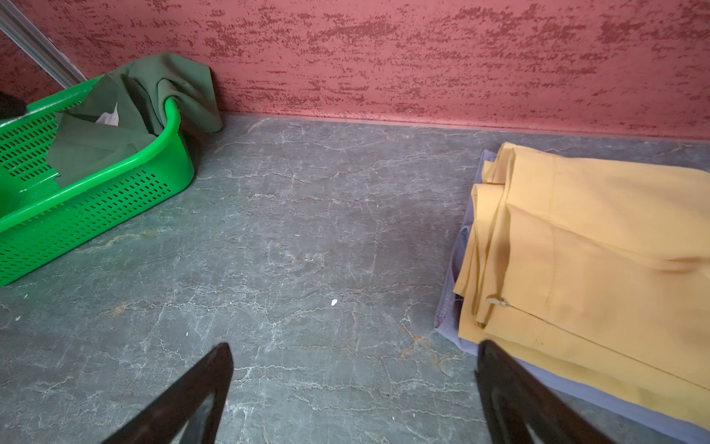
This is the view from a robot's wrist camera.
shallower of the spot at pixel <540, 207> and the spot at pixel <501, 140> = the spot at pixel <540, 207>
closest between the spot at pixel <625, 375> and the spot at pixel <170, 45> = the spot at pixel <625, 375>
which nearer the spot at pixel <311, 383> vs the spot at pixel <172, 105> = the spot at pixel <311, 383>
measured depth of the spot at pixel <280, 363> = 0.257 meters
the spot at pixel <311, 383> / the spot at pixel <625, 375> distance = 0.243 meters
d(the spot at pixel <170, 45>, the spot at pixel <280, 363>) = 0.520 meters
